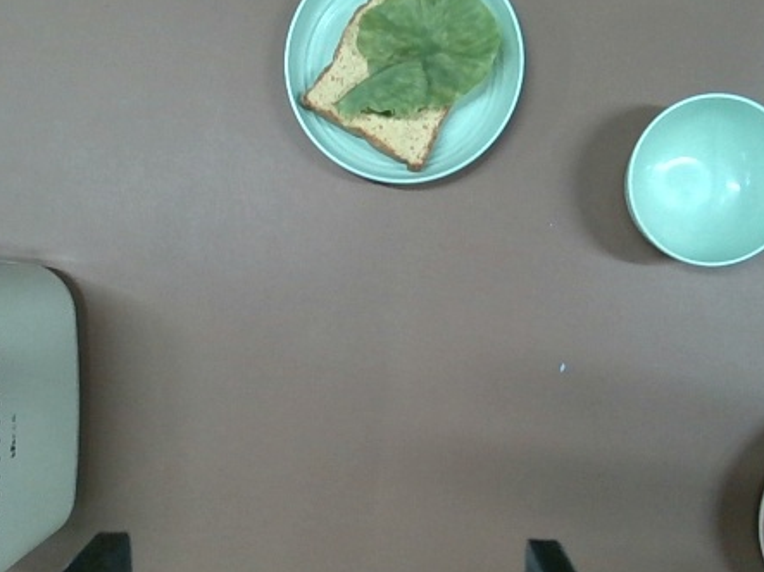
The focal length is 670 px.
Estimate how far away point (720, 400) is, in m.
0.582
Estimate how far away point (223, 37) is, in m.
0.576
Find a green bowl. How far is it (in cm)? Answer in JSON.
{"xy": [713, 173], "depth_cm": 55.6}
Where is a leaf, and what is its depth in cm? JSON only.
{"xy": [432, 31], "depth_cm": 54.3}
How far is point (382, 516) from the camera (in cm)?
59.9
